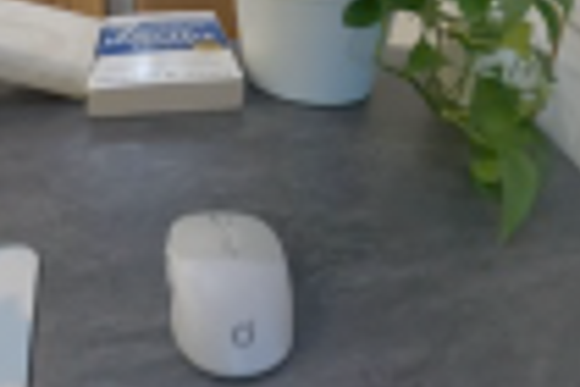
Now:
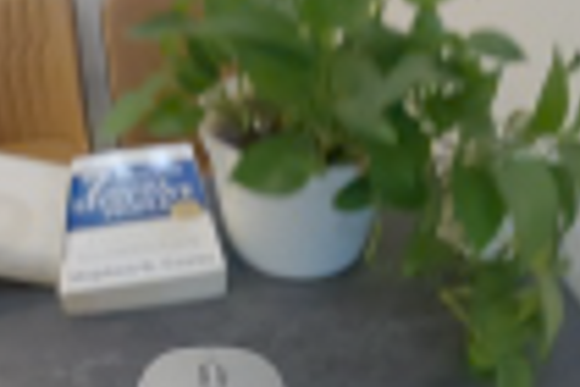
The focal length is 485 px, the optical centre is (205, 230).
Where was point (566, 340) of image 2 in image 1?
[567, 189]
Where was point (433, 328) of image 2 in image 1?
[438, 153]
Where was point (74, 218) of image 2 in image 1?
[103, 49]
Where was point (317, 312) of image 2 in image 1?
[327, 128]
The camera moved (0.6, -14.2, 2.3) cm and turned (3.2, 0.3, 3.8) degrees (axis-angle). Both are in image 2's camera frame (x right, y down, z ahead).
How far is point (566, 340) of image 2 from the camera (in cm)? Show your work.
Same point in image 1: (567, 189)
Lens distortion: too large to triangulate
Depth by eye ~ 34.2 cm
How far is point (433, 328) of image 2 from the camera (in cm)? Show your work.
Same point in image 1: (438, 153)
Lens distortion: too large to triangulate
Depth by eye ~ 37.1 cm
